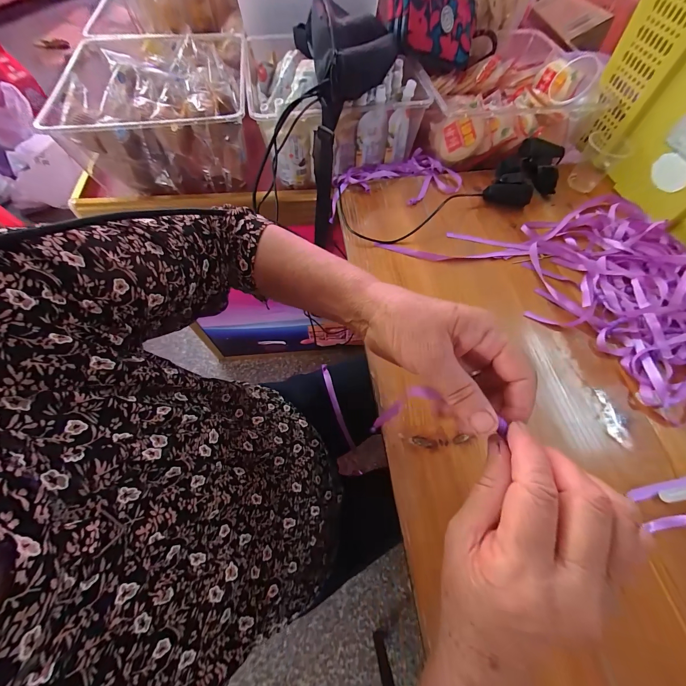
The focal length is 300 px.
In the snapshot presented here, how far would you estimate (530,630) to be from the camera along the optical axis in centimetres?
13.0

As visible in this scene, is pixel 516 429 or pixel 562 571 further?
pixel 516 429

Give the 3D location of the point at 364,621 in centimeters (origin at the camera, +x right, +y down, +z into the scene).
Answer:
(6.1, 78.6, 85.4)

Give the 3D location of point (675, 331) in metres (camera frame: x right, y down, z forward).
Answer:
(0.428, -0.015, 0.390)

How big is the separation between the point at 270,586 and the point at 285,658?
79.7 cm

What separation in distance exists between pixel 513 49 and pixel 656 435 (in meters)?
0.81

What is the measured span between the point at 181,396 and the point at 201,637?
7.13 inches

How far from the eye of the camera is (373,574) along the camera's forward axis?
906 millimetres

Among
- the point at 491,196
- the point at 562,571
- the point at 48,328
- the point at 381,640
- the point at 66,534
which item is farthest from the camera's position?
the point at 381,640

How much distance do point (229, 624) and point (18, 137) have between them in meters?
2.39

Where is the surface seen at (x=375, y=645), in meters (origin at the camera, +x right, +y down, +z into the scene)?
(0.090, 0.829, 0.830)

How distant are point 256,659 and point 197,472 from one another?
3.072 feet

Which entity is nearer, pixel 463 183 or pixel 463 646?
pixel 463 646

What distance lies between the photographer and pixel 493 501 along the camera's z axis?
0.17 m

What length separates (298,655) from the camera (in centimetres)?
80.9

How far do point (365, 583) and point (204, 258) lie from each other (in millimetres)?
1022

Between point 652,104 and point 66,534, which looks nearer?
point 66,534

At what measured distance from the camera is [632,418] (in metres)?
0.36

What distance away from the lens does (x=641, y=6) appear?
461 millimetres

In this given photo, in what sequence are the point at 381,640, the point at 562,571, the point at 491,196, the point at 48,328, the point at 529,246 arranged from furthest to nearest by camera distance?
the point at 381,640, the point at 491,196, the point at 529,246, the point at 48,328, the point at 562,571

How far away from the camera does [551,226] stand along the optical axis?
1.610 ft

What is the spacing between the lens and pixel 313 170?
1.860 ft

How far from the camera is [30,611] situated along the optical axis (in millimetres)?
133
